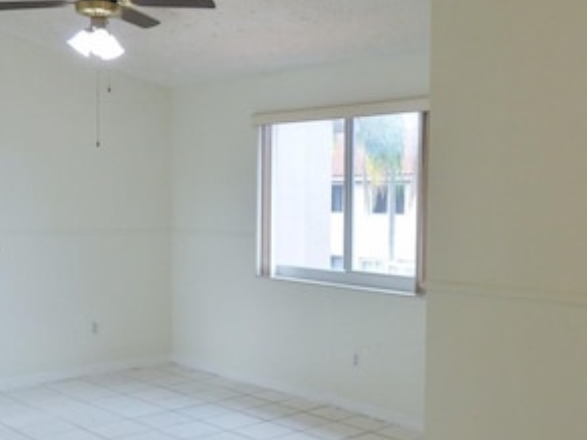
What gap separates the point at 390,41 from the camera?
14.6ft

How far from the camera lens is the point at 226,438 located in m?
4.51

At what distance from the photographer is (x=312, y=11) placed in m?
4.13

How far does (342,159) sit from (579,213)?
3.10 metres

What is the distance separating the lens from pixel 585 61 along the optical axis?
2142mm

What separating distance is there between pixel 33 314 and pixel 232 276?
58.8 inches

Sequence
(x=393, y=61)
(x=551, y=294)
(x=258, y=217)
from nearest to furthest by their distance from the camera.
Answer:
1. (x=551, y=294)
2. (x=393, y=61)
3. (x=258, y=217)

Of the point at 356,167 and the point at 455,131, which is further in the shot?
the point at 356,167

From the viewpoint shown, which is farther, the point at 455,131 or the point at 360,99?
the point at 360,99

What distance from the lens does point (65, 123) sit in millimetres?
6070

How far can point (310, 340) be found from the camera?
5.33 metres

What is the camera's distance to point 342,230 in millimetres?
5192

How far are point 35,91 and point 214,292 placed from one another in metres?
2.02

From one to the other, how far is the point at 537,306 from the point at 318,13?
2435 mm

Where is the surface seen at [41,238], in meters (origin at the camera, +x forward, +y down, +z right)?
(5.96, 0.15, -1.88)

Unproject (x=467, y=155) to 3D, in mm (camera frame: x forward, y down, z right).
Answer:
(2460, -213, 581)

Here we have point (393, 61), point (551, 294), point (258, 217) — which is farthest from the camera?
point (258, 217)

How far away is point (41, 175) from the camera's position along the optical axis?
19.6ft

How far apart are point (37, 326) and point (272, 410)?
2.03 m

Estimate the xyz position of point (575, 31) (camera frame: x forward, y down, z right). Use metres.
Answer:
(2.17, -0.56, 0.84)

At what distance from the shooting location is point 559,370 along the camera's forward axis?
219 centimetres

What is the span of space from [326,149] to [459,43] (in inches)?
115
